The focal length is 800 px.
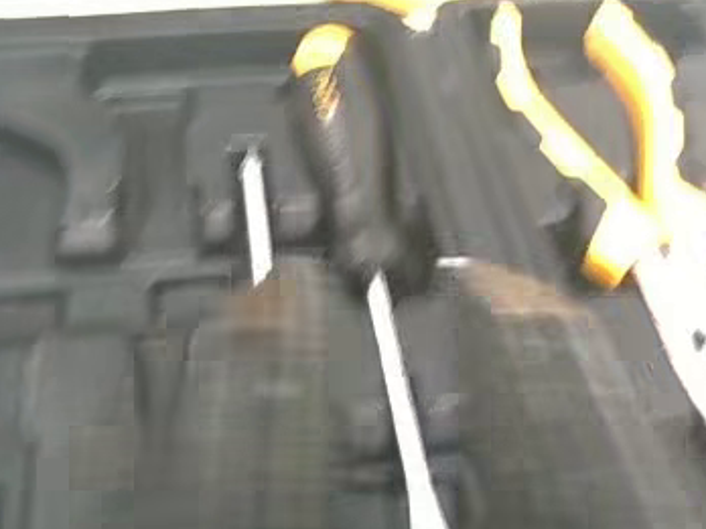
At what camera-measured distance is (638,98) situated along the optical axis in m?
0.23

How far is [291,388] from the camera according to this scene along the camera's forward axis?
6.6 cm

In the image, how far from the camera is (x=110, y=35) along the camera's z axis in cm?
22.4

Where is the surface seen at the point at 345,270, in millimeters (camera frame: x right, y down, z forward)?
(-2, 1, 196)

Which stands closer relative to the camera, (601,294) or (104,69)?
(601,294)

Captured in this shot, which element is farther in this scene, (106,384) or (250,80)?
(250,80)

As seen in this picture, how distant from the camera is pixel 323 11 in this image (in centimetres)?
23.6

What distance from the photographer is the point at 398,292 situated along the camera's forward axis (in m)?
0.19

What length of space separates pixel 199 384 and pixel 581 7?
0.714 feet

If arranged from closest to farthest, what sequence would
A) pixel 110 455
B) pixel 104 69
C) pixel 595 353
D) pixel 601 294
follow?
pixel 595 353, pixel 110 455, pixel 601 294, pixel 104 69

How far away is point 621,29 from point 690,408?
0.12 m

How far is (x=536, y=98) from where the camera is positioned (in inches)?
8.75

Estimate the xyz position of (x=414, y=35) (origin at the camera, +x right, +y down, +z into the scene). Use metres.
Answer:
(0.018, -0.068, 0.231)

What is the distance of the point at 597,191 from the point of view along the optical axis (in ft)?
0.67

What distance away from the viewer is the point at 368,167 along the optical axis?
0.21m

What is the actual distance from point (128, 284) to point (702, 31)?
186 millimetres

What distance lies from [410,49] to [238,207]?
70 mm

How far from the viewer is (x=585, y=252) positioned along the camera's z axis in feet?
0.65

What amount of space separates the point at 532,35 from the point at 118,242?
0.14 meters

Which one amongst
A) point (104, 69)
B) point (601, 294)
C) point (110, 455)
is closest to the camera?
point (110, 455)

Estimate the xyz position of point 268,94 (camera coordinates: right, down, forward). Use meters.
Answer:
(-0.024, -0.049, 0.228)

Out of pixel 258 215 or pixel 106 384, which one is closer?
pixel 106 384
